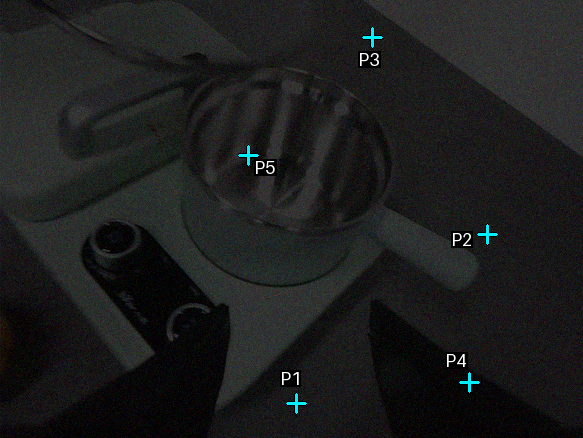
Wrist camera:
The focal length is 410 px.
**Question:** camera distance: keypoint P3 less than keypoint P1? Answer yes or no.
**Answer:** No

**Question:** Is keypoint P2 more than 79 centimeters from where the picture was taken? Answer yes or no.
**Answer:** No

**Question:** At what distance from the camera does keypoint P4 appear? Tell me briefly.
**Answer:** About 7.8 centimeters.

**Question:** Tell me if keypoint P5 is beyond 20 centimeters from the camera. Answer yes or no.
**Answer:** Yes

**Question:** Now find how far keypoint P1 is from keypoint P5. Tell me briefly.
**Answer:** ~21.1 centimeters

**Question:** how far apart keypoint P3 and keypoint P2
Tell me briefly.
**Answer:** 37.0 centimeters or so.

